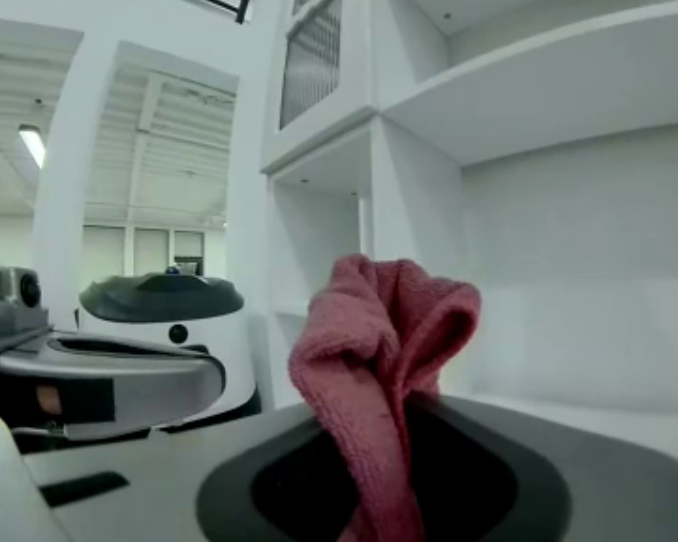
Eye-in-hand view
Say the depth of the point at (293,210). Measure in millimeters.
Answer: 555 mm
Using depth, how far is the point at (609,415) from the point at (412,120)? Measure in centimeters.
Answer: 51 cm
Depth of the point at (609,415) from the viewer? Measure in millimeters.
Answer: 274 mm
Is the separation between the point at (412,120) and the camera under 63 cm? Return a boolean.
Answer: true
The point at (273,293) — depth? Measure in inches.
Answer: 21 in
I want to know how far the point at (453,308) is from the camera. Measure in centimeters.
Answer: 9 cm
